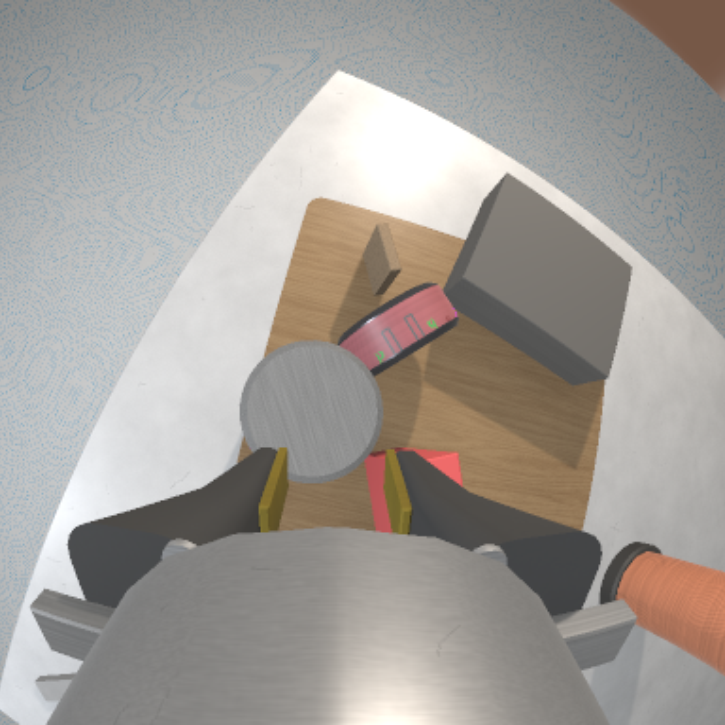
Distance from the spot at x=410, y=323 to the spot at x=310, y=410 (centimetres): 8.6 centimeters
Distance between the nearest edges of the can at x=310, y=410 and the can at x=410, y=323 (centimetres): 0.6 centimeters
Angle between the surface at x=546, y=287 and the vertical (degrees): 90°
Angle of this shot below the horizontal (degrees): 75°
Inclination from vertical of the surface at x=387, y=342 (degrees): 57°
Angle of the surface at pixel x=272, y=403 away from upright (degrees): 90°
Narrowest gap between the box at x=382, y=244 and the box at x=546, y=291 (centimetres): 4.8 centimeters
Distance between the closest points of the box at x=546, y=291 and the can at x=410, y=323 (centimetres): 2.2 centimeters
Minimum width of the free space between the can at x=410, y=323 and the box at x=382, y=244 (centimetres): 1.9 centimeters
